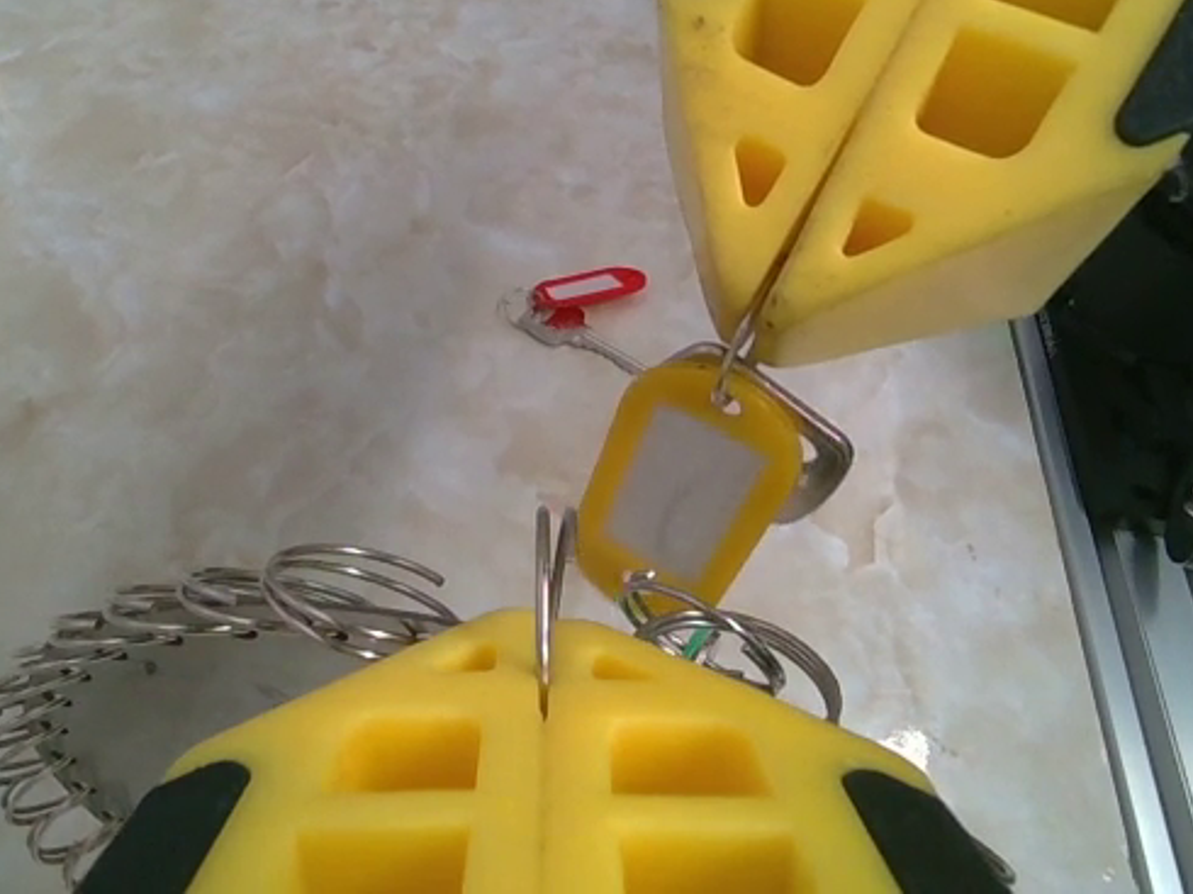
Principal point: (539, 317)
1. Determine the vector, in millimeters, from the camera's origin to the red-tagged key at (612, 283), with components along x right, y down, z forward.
(30, -14, 387)
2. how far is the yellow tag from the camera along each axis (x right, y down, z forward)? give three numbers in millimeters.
(18, 18, 109)
